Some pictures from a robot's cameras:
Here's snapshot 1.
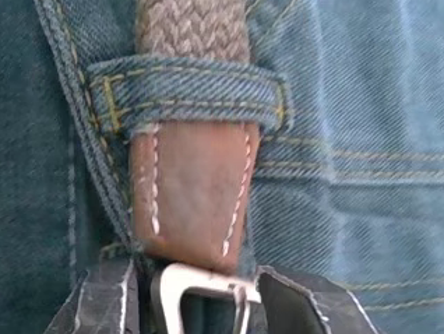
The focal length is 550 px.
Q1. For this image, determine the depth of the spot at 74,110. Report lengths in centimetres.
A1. Approximately 11.2 cm

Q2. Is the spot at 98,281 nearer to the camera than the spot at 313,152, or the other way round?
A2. The spot at 98,281

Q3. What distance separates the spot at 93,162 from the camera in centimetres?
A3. Approximately 11.2 cm

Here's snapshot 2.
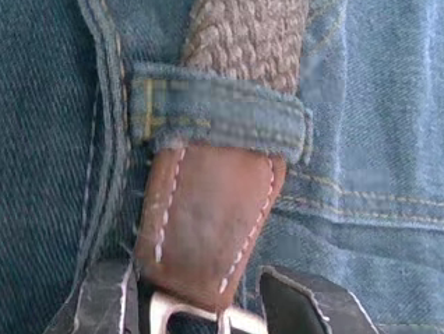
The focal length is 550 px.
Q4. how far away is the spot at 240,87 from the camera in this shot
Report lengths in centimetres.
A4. Approximately 11.1 cm

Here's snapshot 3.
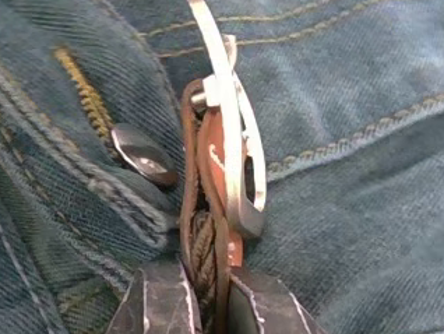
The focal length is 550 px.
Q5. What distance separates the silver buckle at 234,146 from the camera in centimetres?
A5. Approximately 9.6 cm

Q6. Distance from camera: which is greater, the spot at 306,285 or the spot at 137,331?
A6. The spot at 306,285

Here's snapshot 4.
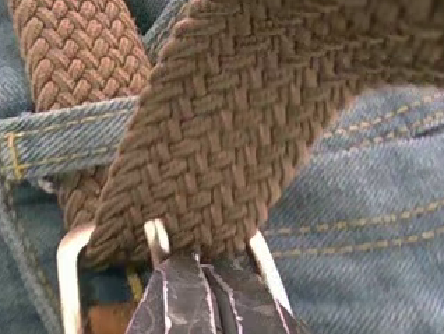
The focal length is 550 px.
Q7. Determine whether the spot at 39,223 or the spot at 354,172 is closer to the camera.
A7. The spot at 39,223

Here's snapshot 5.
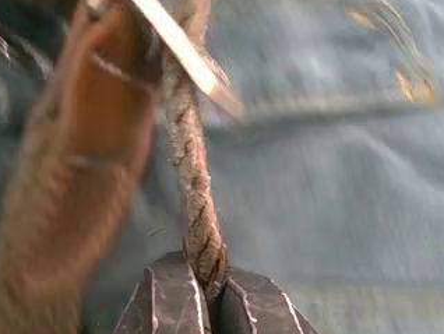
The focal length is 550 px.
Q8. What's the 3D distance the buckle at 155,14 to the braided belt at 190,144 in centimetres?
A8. Approximately 2.4 cm

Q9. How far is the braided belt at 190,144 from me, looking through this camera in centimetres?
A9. Approximately 10.2 cm

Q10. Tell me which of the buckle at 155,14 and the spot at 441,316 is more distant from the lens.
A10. The spot at 441,316

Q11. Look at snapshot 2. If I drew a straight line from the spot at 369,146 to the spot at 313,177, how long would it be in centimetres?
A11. Approximately 2.9 cm

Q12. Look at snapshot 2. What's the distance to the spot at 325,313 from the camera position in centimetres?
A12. Approximately 7.5 cm

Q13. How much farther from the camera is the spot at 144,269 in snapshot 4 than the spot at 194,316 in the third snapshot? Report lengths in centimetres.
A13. 2.7 cm

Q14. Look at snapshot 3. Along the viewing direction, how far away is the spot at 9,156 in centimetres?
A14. Approximately 11.3 cm

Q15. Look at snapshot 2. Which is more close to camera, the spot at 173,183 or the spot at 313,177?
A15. The spot at 173,183

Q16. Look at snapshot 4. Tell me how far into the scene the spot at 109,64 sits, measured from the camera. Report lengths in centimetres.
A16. Approximately 11.7 cm

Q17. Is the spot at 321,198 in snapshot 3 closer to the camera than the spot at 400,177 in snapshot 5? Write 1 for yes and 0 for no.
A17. 1

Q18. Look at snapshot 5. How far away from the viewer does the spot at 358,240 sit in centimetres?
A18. Approximately 17.4 cm

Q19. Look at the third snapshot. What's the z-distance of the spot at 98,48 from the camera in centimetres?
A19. Approximately 12.3 cm

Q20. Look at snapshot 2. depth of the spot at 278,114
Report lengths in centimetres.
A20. Approximately 11.6 cm

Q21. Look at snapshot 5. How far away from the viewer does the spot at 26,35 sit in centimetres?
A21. Approximately 13.7 cm

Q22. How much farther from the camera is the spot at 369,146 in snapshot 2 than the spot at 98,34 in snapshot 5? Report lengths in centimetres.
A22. 6.6 cm

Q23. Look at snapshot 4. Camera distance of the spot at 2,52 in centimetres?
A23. Approximately 12.4 cm

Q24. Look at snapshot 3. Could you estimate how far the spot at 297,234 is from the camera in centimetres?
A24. Approximately 12.4 cm

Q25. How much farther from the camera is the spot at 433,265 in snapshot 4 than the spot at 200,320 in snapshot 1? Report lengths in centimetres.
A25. 2.1 cm

